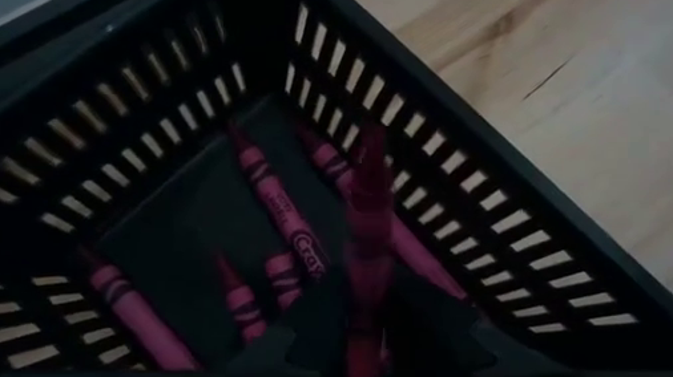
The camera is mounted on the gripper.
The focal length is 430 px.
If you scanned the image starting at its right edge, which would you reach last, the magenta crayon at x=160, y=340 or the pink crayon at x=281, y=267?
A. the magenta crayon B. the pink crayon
A

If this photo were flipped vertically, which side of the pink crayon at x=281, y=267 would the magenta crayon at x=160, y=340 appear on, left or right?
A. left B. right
A

